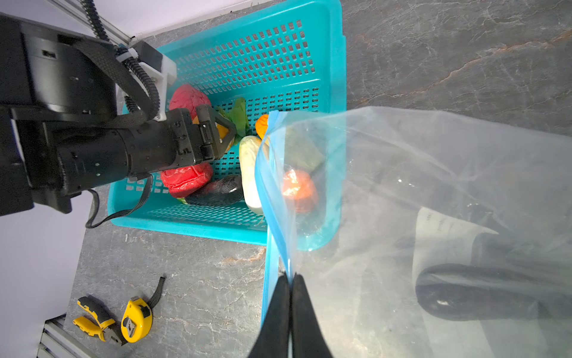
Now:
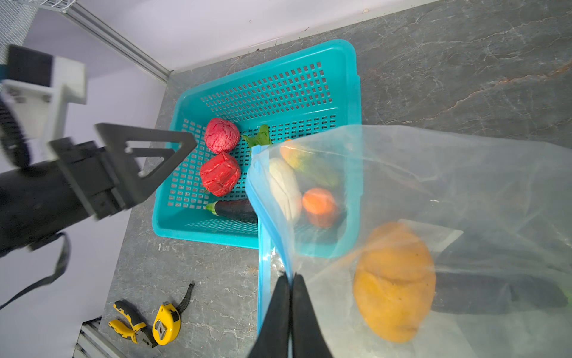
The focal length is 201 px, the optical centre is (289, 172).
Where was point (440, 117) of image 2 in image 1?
[432, 89]
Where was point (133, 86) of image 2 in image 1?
hidden
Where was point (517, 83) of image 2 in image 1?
[517, 51]
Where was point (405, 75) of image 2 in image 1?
[395, 42]
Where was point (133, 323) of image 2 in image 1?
[100, 320]
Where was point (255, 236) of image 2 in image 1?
[226, 225]
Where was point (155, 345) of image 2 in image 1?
[124, 343]
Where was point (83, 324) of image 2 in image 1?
[46, 322]
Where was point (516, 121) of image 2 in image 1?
[512, 94]
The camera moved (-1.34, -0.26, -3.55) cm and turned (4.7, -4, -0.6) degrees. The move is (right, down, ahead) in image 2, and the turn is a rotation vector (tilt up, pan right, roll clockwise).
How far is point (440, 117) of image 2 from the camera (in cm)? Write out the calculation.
Same point in image 1: (432, 89)
Lens distortion: small, but non-square pixels can throw off triangulation
Depth ≈ 29.1 cm
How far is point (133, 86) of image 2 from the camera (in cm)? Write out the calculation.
Same point in image 1: hidden, so can't triangulate
Depth ≈ 61.3 cm
